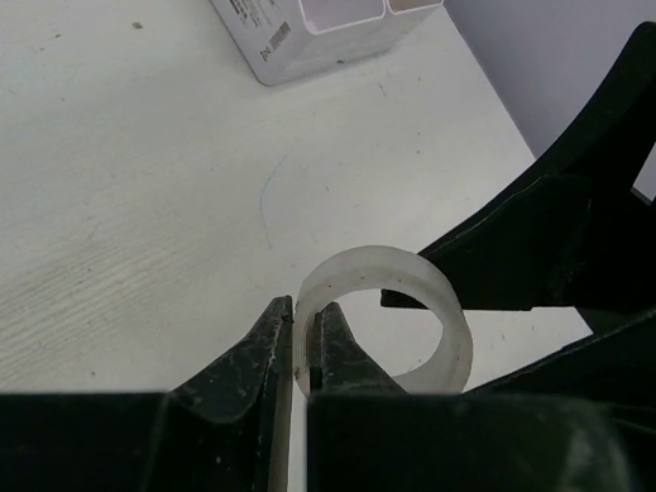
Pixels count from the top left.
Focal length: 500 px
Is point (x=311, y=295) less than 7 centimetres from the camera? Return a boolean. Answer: false
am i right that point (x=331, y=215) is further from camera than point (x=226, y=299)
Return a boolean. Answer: true
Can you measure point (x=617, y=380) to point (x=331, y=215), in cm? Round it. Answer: 30 centimetres
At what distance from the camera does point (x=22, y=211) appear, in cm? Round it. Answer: 27 centimetres
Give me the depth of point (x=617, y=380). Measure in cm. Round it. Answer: 11 centimetres
